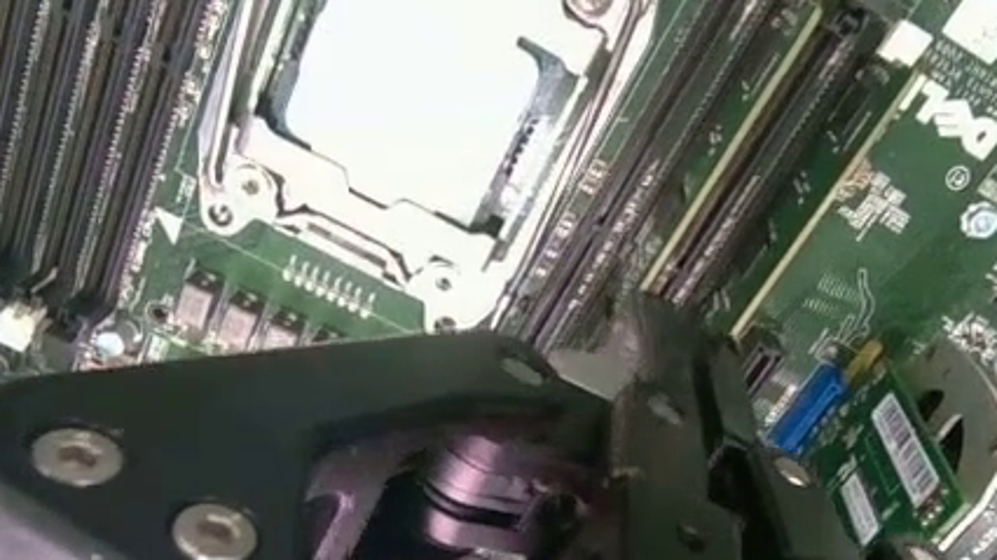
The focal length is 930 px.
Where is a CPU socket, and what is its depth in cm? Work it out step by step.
Position in the image: (431, 57)
Opposite edges: (235, 32), (598, 140)
Apparent size = sqrt((598 - 235)**2 + (140 - 32)**2) = 379 px
Actual size ~ 7.7 cm
Distance from the camera = focal length * actual size / apparent size = 930 * 7.7 / 379 = 18.9 cm
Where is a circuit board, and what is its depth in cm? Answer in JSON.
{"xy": [841, 153], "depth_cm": 17.4}
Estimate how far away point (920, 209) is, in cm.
20.5
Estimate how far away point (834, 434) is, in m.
0.21
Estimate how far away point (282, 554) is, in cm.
7.4
